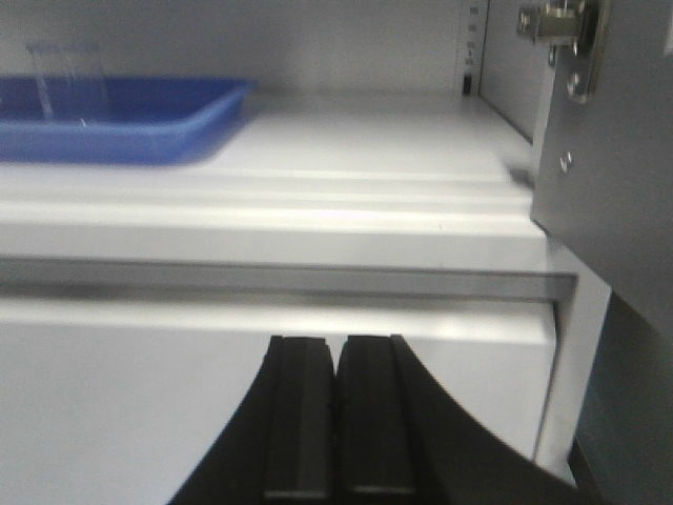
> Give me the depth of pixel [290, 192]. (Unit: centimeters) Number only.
33.2
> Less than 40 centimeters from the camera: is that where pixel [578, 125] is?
yes
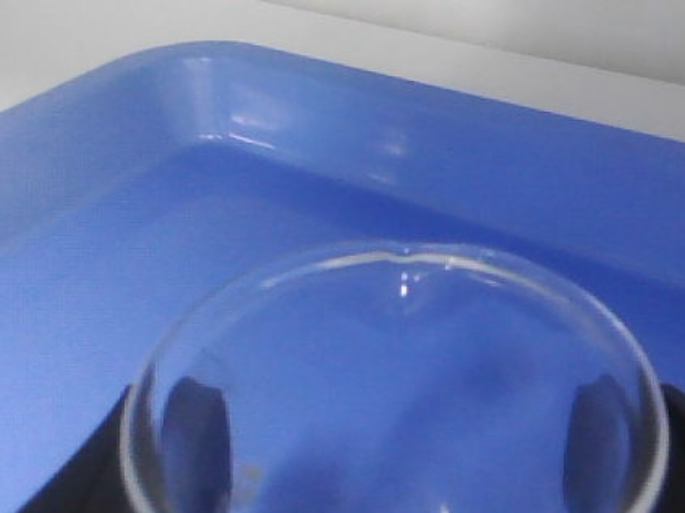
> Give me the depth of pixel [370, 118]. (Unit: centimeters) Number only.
25.9
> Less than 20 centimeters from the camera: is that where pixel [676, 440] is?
yes
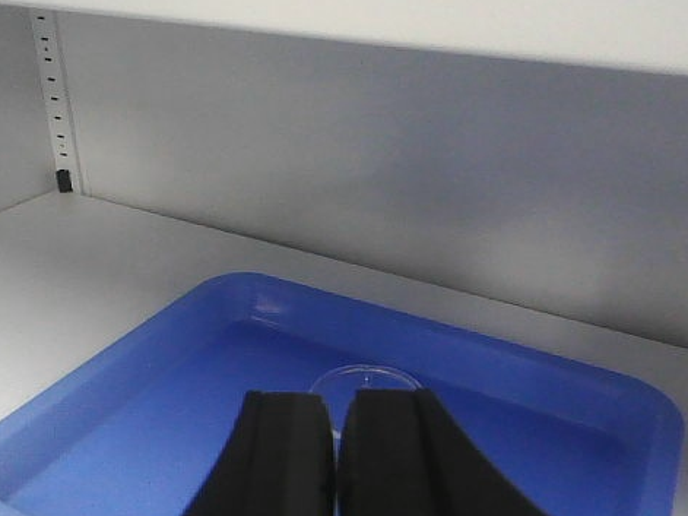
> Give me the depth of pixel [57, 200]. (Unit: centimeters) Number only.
75.3
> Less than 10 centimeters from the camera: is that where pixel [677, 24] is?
no
